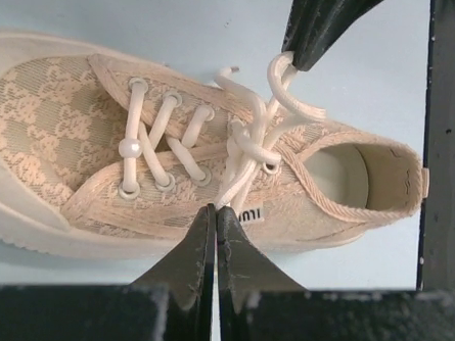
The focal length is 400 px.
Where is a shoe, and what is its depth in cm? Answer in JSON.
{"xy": [66, 147], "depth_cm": 17.3}
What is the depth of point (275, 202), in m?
0.184
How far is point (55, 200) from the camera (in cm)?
15.6
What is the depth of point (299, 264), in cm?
27.4
